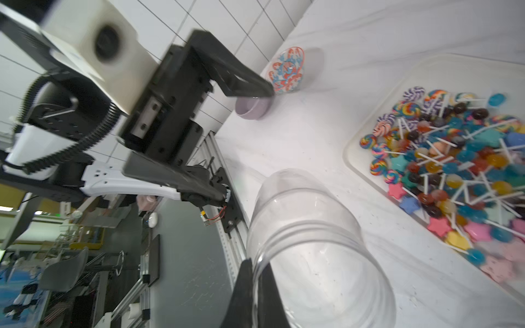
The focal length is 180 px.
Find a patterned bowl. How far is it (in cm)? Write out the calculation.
Location: (285, 73)
Edges: (284, 92), (287, 49)
Span in pixels = √((287 − 284)² + (92 − 49)²) = 43 px
Real span ≈ 12.1 cm
Depth = focal length × real span / span in pixels = 180 × 12.1 / 43 = 50.7 cm
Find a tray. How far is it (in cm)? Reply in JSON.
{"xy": [454, 73], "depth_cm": 28.1}
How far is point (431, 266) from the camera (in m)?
0.238
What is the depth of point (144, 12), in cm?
47.0
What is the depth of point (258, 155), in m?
0.519
